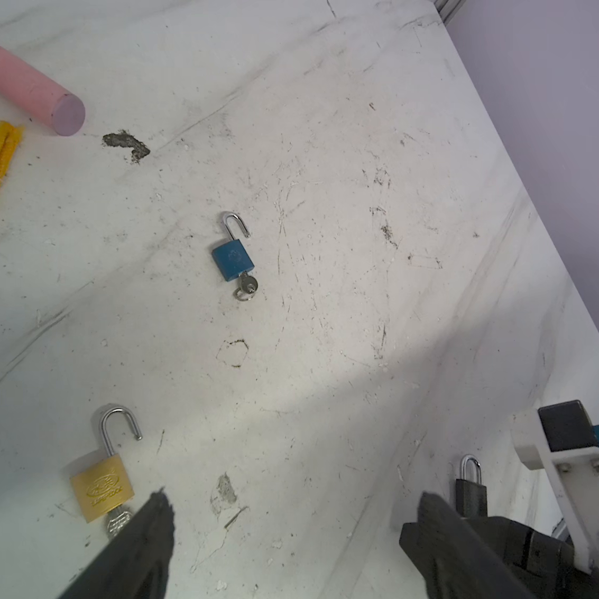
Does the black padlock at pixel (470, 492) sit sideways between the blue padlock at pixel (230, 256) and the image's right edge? yes
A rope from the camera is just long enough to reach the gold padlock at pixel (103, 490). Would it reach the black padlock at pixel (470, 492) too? no
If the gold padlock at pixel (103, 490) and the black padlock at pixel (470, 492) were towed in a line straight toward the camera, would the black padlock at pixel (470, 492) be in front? no
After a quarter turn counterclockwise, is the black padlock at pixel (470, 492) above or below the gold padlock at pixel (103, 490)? above
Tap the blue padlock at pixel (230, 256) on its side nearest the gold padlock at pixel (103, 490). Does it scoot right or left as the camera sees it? right
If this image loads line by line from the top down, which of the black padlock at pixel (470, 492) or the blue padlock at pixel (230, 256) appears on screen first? the blue padlock
